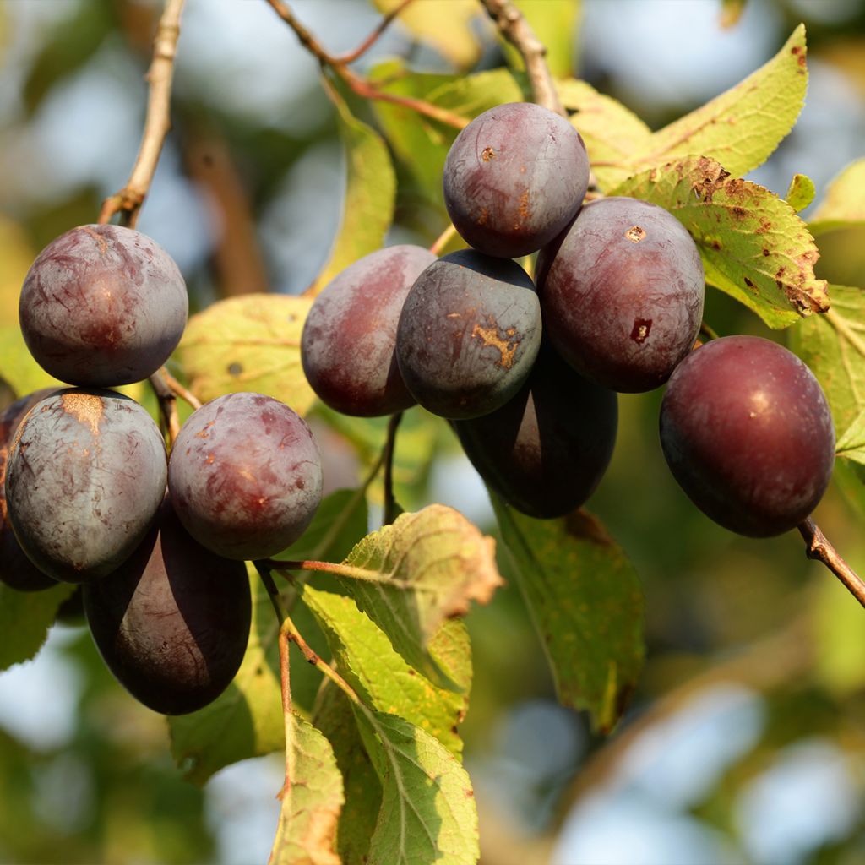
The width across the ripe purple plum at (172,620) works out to 3 centimetres.
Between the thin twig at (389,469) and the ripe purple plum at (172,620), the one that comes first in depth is the ripe purple plum.
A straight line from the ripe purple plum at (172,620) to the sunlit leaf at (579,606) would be 11 centimetres long.
